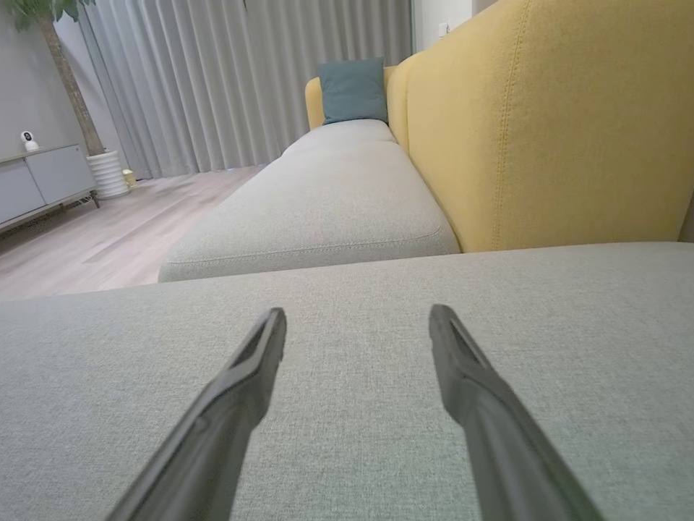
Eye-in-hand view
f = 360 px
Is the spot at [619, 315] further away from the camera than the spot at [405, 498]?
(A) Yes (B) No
(A)
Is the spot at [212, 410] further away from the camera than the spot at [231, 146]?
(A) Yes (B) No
(B)
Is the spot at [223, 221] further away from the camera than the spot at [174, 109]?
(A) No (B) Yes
(A)
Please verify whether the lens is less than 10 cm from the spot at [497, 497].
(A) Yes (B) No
(A)
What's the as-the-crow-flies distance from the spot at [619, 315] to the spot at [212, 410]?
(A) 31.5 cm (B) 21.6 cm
(A)
